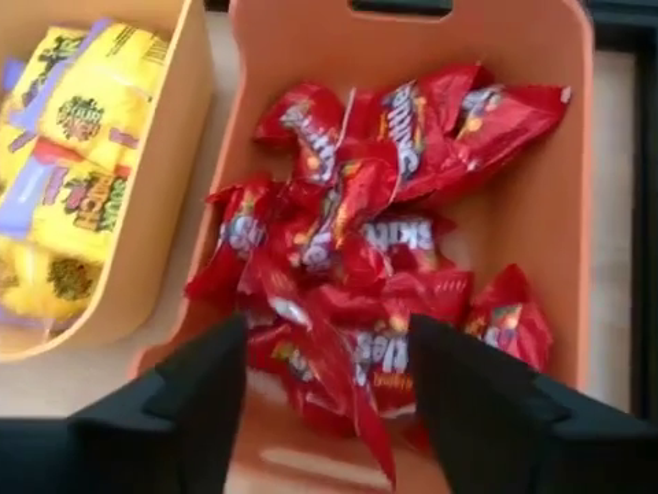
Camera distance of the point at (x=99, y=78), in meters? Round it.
0.23

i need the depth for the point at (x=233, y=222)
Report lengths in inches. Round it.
7

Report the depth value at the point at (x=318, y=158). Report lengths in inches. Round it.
9

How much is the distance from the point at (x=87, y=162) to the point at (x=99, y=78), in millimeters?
48

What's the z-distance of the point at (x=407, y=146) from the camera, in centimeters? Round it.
21

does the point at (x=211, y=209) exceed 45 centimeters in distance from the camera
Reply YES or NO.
NO.

